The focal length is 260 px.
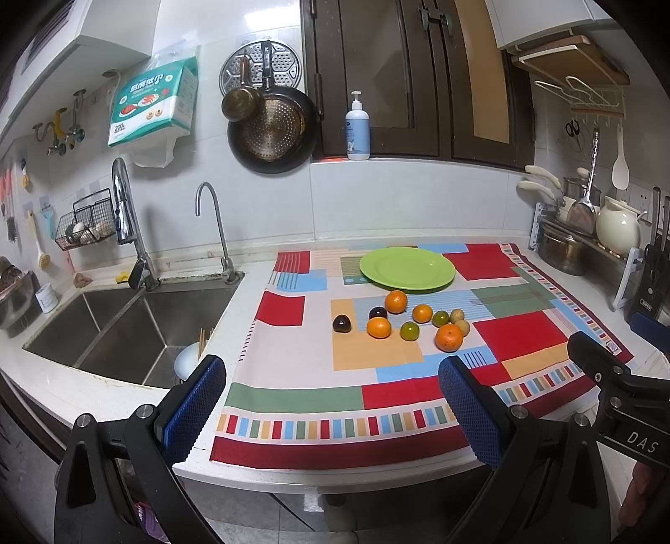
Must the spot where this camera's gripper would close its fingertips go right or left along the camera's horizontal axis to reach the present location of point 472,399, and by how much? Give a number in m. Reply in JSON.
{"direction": "right", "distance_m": 0.050}

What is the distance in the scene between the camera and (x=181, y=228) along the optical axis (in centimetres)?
64.2

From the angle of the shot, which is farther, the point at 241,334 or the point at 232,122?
the point at 232,122

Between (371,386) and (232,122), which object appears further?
(232,122)

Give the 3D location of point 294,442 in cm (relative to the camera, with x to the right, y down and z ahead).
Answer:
(-4.0, 16.9, 23.5)

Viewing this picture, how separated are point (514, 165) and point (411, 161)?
41.5 cm

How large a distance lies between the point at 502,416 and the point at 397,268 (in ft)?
1.770

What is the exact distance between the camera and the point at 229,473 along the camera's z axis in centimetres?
19.7

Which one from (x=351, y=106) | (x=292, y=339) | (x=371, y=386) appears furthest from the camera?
(x=351, y=106)

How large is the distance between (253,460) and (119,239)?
0.453 meters

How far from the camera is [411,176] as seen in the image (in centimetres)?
60.3

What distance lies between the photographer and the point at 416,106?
0.564 metres

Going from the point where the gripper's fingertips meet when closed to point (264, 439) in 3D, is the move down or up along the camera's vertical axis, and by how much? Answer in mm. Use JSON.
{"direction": "down", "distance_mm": 135}

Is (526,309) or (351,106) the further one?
(351,106)

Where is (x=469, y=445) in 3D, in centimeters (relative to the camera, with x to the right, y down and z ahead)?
(14.7, 17.3, 20.6)

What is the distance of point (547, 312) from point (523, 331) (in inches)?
4.45

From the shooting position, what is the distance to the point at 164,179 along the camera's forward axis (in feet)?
1.862

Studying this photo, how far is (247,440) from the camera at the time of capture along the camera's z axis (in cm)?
23.5

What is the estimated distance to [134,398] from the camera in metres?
0.266

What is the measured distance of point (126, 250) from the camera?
0.671 meters

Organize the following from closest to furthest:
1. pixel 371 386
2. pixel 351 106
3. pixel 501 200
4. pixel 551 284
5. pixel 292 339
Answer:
pixel 371 386, pixel 292 339, pixel 551 284, pixel 351 106, pixel 501 200

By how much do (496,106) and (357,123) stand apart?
49.8cm

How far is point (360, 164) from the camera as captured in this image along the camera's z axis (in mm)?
588

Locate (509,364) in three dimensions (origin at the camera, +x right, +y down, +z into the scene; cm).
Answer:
(26.0, 11.7, 29.7)

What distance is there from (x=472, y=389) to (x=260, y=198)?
0.646 metres

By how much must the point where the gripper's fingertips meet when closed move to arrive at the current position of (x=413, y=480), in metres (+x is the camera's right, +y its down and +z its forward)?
(0.083, 0.163, 0.063)

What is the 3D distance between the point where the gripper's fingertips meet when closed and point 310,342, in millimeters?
262
